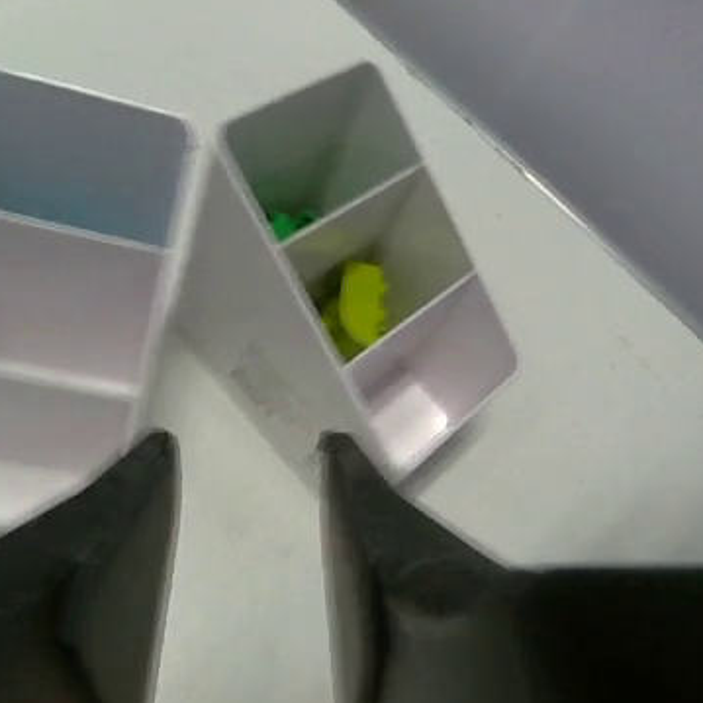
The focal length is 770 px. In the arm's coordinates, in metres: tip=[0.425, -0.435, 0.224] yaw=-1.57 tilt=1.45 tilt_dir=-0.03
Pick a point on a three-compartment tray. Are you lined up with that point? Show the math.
Three-compartment tray: pixel (12, 355)
Going straight down, the gripper lands at: (127, 656)
Gap right in the image ≈ -0.069 m
Gap up in the image ≈ 0.127 m
Image right, in the arm's axes = (cos(yaw), sin(yaw)) = (cos(-1.57), sin(-1.57)) = (0.001, -1.000)
Image up, in the arm's axes = (-sin(yaw), cos(yaw)) = (1.000, 0.001)
Move = gap right × image right + gap up × image up = -0.069 × (0.001, -1.000) + 0.127 × (1.000, 0.001) = (0.127, 0.069) m
Target = tip + move = (0.425, -0.435) + (0.127, 0.069) = (0.552, -0.366) m
Length of the move = √(0.127² + 0.069²) = 0.145 m
Lined up (within 0.02 m)? 0.145 ≥ 0.02, so no
